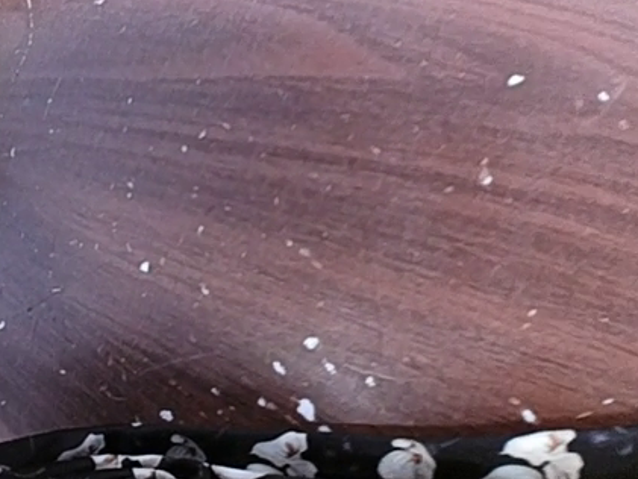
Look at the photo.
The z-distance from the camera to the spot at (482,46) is 0.117 m.
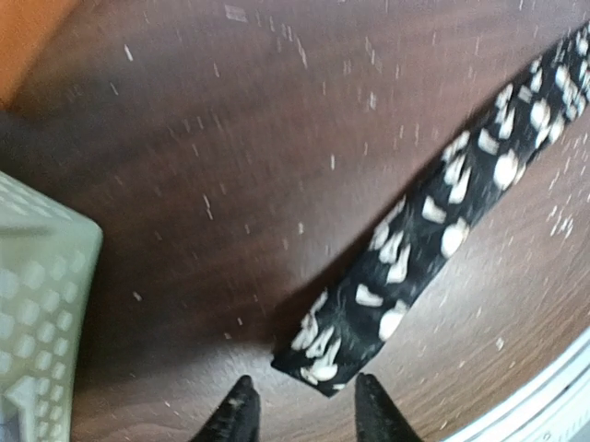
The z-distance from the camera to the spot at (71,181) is 0.126 m.
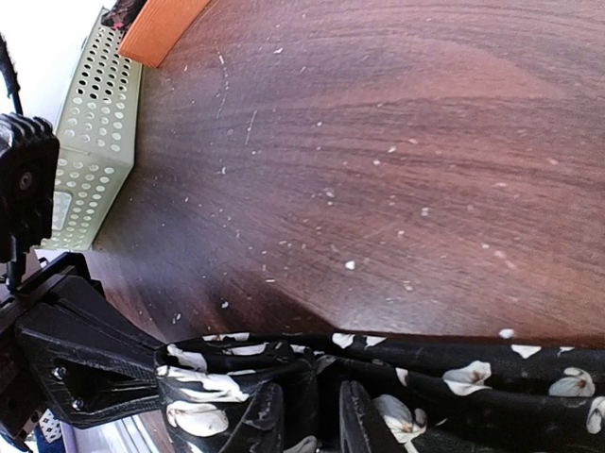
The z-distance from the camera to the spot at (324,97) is 0.125 m.
